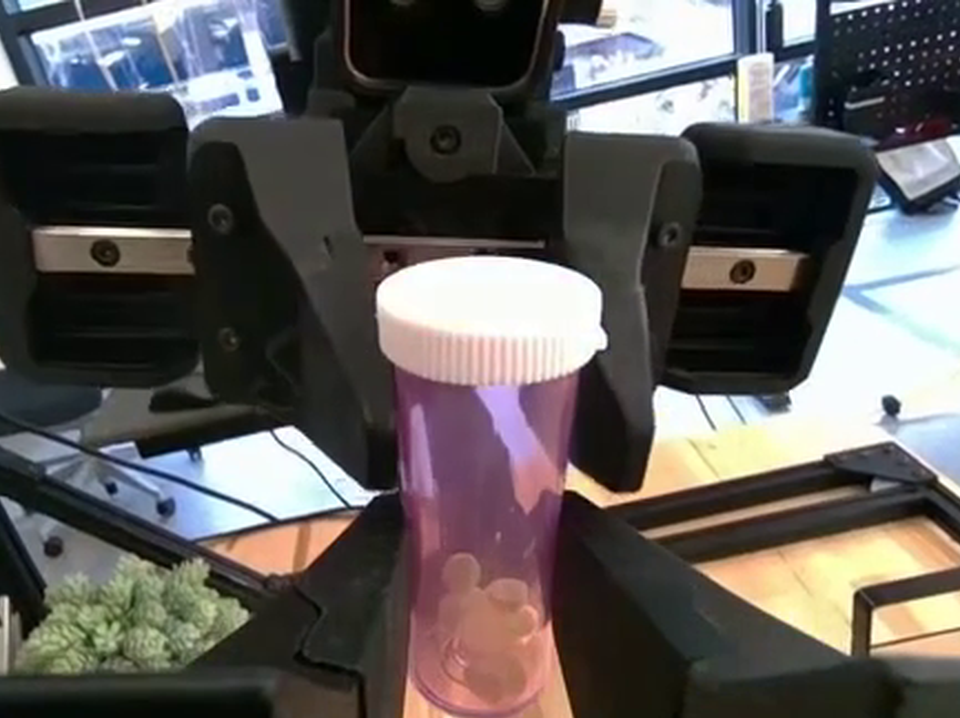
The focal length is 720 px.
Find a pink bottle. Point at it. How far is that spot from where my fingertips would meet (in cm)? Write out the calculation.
Where the fingertips would meet: pixel (483, 521), depth ≈ 10.9 cm
Pink bottle: pixel (491, 320), depth ≈ 8.4 cm
Forward = object depth − fingertip depth = 8.4 − 10.9 = -2.5 cm
Right of the fingertips ≈ -0.2 cm
Down from the fingertips ≈ -2.8 cm
Total distance = √(forward² + right² + down²) = √((-2.5)² + (-0.2)² + (-2.8)²) = 3.8 cm
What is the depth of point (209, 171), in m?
0.14
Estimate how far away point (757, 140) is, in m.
0.15
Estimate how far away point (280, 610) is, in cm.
6.9
